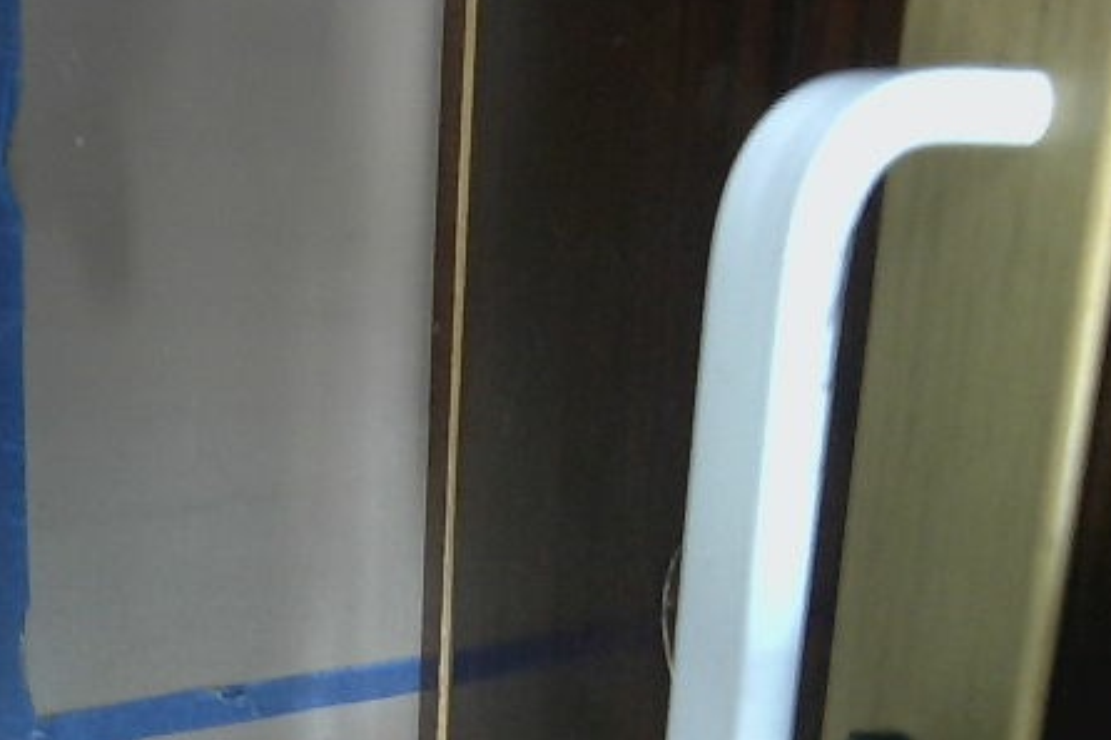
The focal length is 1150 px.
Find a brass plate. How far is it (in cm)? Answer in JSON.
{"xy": [1012, 370], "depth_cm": 12.4}
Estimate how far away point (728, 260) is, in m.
0.117
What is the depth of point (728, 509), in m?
0.121
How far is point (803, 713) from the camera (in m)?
0.154
